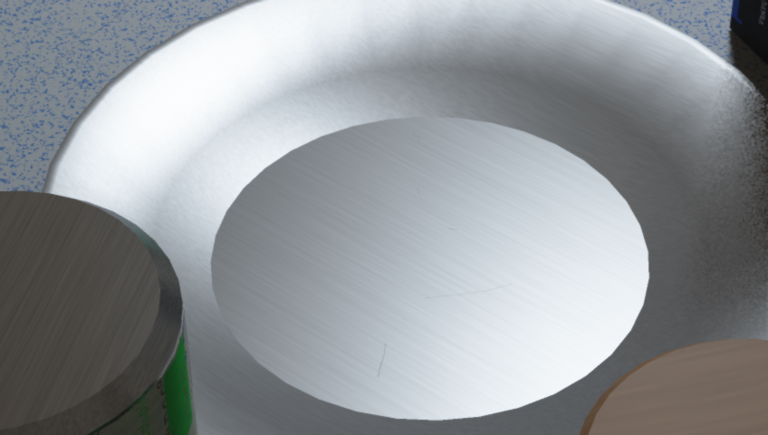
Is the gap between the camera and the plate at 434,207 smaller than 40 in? Yes
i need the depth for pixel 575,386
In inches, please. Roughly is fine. About 20 in
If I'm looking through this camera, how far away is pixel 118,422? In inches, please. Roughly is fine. About 15 in
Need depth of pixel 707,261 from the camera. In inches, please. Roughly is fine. About 21 in
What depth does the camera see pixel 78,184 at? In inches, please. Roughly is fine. About 22 in
